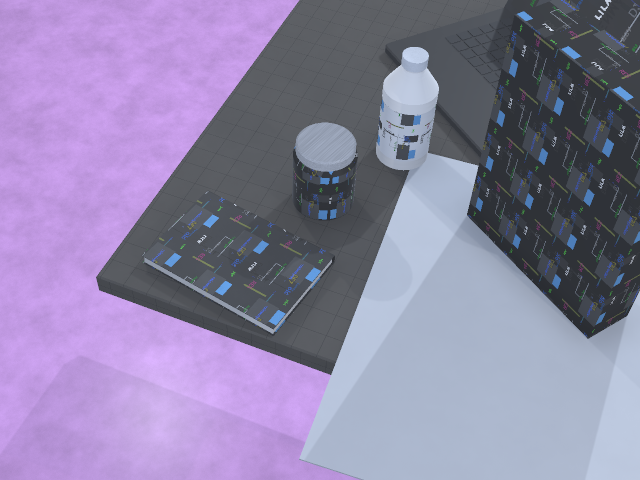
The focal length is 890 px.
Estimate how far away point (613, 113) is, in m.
0.786
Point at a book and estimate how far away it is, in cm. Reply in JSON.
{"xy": [239, 261], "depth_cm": 99.0}
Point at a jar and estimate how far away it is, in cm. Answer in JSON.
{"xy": [324, 171], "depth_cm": 98.7}
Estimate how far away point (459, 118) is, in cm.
115.7
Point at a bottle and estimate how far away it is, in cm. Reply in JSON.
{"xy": [407, 112], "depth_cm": 103.7}
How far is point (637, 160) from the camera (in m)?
0.784
